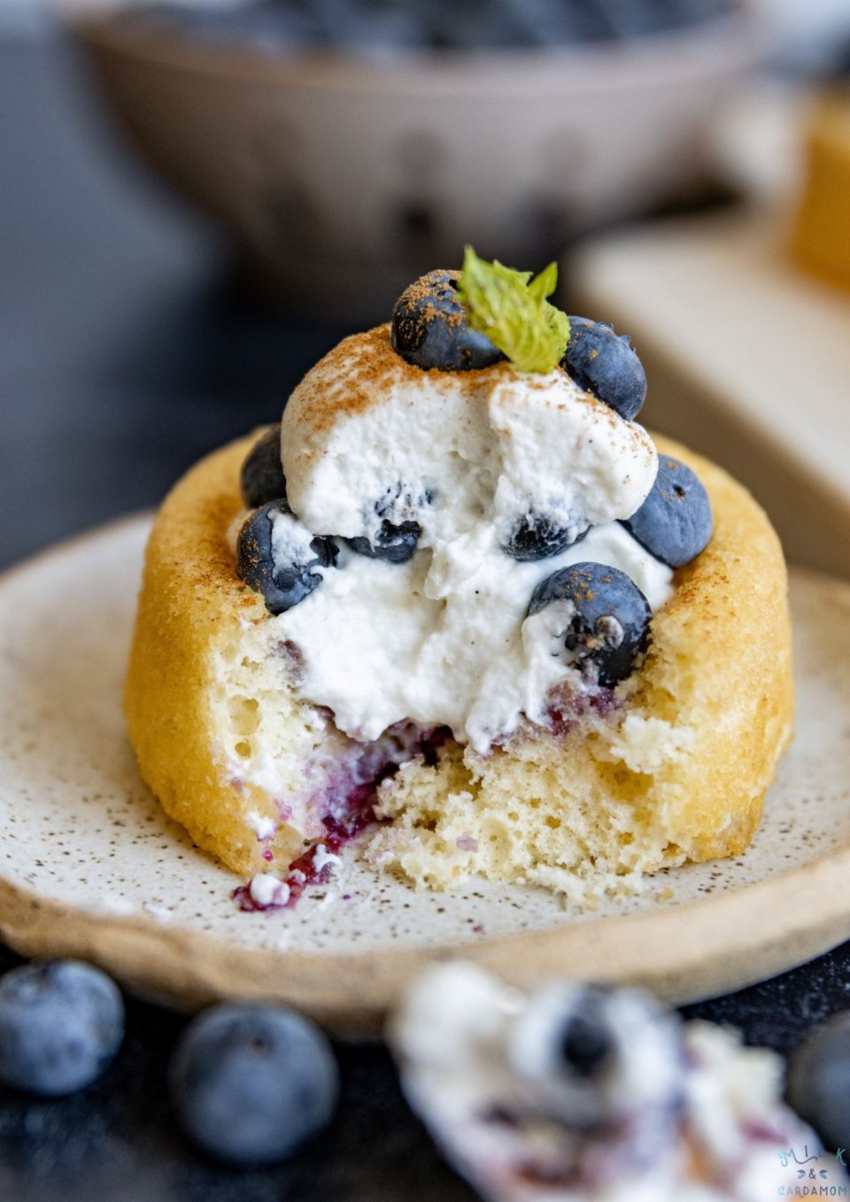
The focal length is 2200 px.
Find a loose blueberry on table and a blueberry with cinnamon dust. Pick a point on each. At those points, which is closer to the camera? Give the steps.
Loose blueberry on table: pixel (252, 1082), depth ≈ 22.6 cm
Blueberry with cinnamon dust: pixel (437, 327), depth ≈ 25.9 cm
Compare the depths: 22.6 < 25.9
Answer: loose blueberry on table
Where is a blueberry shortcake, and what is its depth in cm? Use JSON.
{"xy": [463, 614], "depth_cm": 26.2}
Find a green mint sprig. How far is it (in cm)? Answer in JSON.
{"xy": [514, 312], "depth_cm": 25.2}
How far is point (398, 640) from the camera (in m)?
0.266
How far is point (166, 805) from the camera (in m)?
0.272
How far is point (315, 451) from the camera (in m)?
0.260
